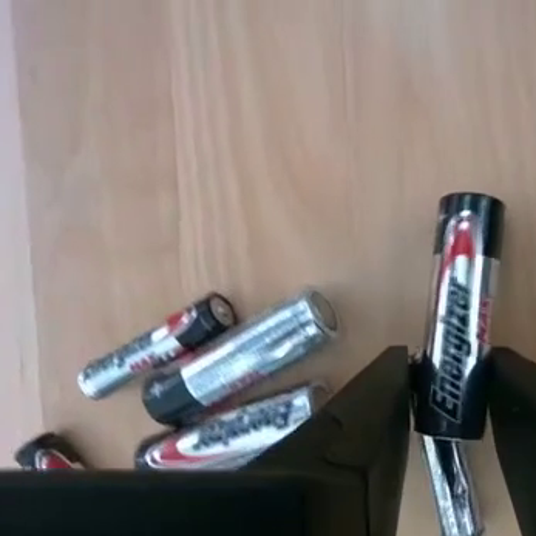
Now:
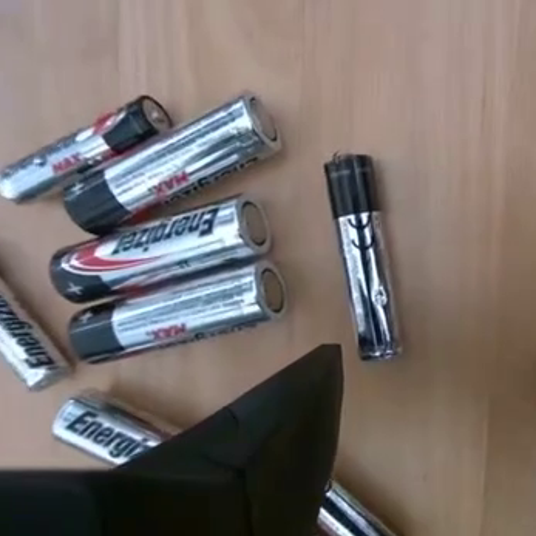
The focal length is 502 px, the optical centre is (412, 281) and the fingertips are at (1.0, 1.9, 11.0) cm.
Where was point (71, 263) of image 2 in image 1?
[155, 458]
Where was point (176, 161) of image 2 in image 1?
[248, 359]
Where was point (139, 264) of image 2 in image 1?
[220, 457]
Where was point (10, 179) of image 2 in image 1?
[91, 380]
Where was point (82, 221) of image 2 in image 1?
[160, 415]
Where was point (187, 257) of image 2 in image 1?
[264, 445]
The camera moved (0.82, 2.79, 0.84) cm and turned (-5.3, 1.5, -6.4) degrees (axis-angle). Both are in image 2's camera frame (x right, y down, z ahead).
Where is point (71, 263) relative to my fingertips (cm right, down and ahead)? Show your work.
Same point in image 1: (155, 458)
Lens distortion: small
Without the rotation = (155, 458) rotated by (5.3, -1.5, 6.4) degrees = (129, 380)
Parallax in y = 380 - 263 = 117 px
Pixels from centre = 380 - 281 = 99 px
Depth = (focal length × move down - pixels from centre × move ahead) / parallax = (502 × 2.79 - 99 × 0.84) / 117 = (1400.58 - 83.16) / 117 = 1317.42 / 117 = 11.3 cm
Right of the camera = (x - centre x) × depth / focal length = (71 - 412) × 11.3 / 502 = -7.7 cm
Down from the camera = (y - centre y) × depth / focal length = (263 - 281) × 11.3 / 502 = -0.4 cm
Offset = (right, down, depth) - fingertips = (-7.7, -0.4, 11.3) - (1.0, 1.9, 11.0) = (-8.7, -2.3, 0.3) cm
Between the fingers? no
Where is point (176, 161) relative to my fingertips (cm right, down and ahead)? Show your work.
Same point in image 1: (248, 359)
Lens distortion: small
Without the rotation = (248, 359) rotated by (5.3, -1.5, 6.4) degrees = (230, 293)
Parallax in y = 293 - 161 = 132 px
Pixels from centre = 293 - 281 = 12 px
Depth = (focal length × move down - pixels from centre × move ahead) / parallax = (502 × 2.79 - 12 × 0.84) / 132 = (1400.58 - 10.08) / 132 = 1390.5 / 132 = 10.5 cm
Right of the camera = (x - centre x) × depth / focal length = (176 - 412) × 10.5 / 502 = -4.9 cm
Down from the camera = (y - centre y) × depth / focal length = (161 - 281) × 10.5 / 502 = -2.5 cm
Offset = (right, down, depth) - fingertips = (-4.9, -2.5, 10.5) - (1.0, 1.9, 11.0) = (-5.9, -4.4, -0.5) cm
Between the fingers? no
